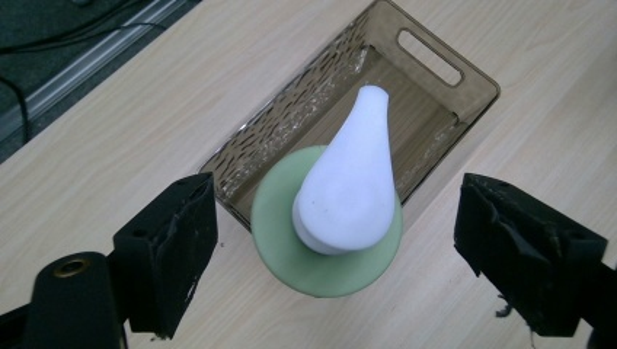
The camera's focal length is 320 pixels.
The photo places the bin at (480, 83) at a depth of 308 mm.
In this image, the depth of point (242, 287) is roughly 329 mm.
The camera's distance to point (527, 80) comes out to 385 mm.
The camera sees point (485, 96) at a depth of 315 mm.
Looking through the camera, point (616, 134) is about 373 mm away.
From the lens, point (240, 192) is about 349 mm away.
